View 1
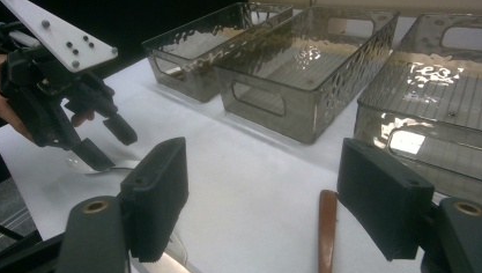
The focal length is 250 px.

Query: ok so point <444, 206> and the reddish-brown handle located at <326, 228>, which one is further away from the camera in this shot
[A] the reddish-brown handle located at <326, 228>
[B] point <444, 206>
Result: A
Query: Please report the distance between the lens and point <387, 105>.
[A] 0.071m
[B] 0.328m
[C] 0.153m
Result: B
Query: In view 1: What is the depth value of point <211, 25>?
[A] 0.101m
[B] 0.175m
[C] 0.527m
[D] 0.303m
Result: C
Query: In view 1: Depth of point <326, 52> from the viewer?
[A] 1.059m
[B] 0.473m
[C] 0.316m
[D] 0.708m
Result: B
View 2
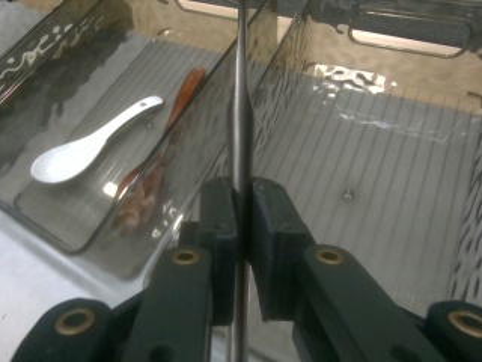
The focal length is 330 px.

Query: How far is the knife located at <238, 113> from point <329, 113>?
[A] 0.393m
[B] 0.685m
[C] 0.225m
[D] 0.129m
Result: C
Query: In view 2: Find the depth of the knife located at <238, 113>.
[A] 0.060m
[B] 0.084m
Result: B
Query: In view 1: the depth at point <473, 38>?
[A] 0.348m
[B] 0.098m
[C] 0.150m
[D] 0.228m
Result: A
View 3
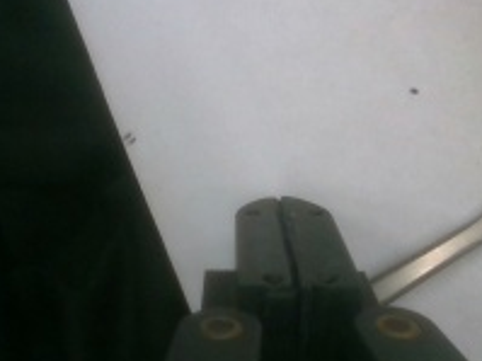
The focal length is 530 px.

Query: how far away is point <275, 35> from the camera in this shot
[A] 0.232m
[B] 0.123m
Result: B
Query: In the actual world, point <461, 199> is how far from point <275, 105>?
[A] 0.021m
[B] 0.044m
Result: B
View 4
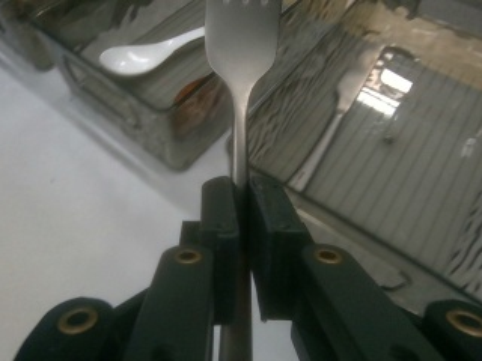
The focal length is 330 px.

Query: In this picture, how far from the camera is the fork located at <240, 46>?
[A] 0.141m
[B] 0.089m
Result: B
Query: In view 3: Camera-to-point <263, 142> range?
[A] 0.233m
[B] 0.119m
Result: B
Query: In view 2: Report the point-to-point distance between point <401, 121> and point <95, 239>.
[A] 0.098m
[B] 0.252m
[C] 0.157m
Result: B
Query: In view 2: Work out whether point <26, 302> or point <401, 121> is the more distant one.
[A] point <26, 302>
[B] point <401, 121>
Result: B
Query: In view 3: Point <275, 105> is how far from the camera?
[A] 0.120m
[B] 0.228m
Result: A
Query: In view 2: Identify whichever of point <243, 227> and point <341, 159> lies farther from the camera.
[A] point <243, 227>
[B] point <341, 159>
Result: B
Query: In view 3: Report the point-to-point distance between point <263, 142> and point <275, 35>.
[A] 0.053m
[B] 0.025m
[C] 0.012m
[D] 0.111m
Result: B
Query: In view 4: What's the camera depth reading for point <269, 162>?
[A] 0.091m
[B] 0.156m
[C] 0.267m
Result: C
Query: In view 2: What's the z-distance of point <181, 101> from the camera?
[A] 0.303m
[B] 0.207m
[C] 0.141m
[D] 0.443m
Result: A
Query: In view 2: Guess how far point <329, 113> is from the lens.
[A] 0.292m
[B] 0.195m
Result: A
